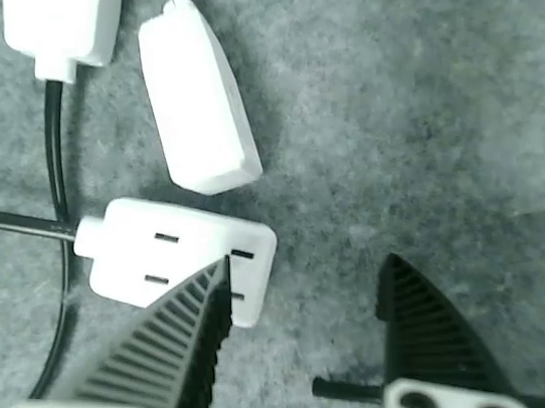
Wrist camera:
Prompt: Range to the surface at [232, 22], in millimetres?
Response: 150

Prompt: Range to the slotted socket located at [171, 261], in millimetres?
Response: 129

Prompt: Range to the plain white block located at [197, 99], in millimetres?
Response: 120

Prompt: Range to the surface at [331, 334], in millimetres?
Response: 151

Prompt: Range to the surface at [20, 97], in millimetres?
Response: 153

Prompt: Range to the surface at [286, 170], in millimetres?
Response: 151

